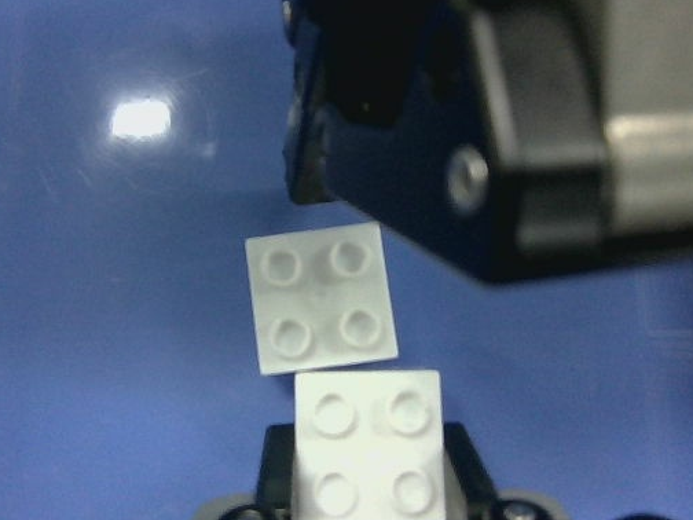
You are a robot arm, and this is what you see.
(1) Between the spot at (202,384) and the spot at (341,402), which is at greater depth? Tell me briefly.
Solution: The spot at (202,384), by depth.
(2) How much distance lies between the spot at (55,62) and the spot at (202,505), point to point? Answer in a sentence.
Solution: I'd say 12.5 centimetres.
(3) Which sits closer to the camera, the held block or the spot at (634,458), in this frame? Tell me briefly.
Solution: The held block, by the look of it.
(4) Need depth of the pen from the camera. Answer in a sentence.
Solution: I can't tell, because I don't see any pen.
